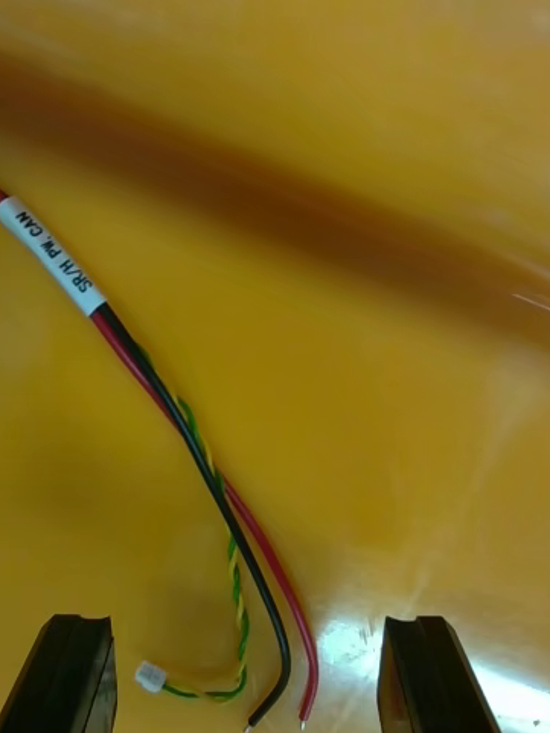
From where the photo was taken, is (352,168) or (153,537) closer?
(352,168)

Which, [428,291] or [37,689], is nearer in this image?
[37,689]

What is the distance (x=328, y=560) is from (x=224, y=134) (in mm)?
83

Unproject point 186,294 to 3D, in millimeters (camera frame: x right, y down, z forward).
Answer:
(-16, -13, 106)

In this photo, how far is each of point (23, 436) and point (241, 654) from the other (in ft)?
0.21

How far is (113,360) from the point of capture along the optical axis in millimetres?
110

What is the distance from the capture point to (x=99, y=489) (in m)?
0.12

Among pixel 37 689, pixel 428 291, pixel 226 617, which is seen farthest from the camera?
pixel 226 617

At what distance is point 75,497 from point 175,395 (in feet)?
0.10

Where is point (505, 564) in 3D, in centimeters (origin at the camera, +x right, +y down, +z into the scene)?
(4.5, 3.9, 12.1)

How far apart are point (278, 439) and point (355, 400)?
0.64 inches

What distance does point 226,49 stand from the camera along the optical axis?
95 mm

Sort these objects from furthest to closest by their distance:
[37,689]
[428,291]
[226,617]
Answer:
[226,617] → [428,291] → [37,689]

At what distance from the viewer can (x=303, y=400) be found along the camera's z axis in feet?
0.37

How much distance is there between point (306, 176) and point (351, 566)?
0.08 meters

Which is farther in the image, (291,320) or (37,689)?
(291,320)

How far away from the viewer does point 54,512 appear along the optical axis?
12.0 centimetres

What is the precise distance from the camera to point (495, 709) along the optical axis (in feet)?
0.43

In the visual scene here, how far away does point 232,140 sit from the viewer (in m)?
0.10

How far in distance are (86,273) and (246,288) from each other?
0.03m

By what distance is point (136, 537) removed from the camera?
0.399 feet

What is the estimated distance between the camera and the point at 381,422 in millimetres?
113

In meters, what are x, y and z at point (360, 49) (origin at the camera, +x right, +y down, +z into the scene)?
(0.014, -0.051, 0.094)
